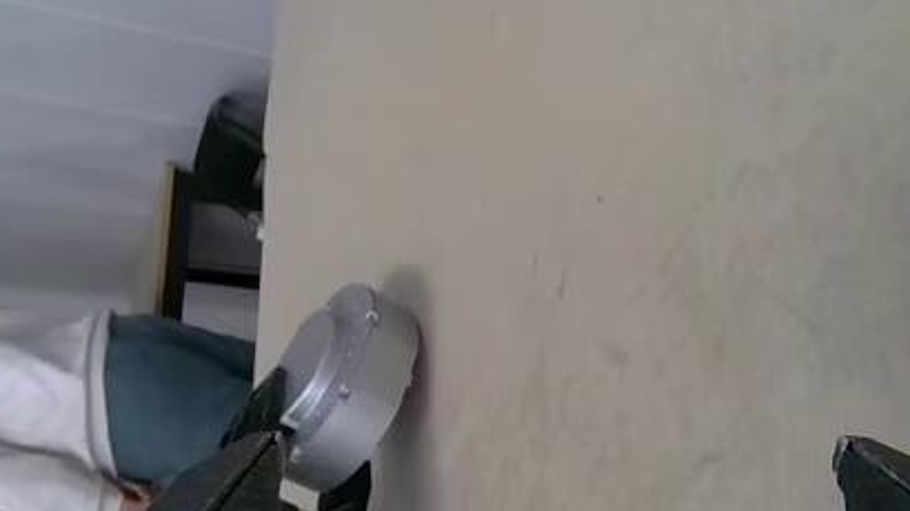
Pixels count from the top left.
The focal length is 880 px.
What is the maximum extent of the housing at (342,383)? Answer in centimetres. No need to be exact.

9

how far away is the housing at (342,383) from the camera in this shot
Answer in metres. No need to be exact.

0.35

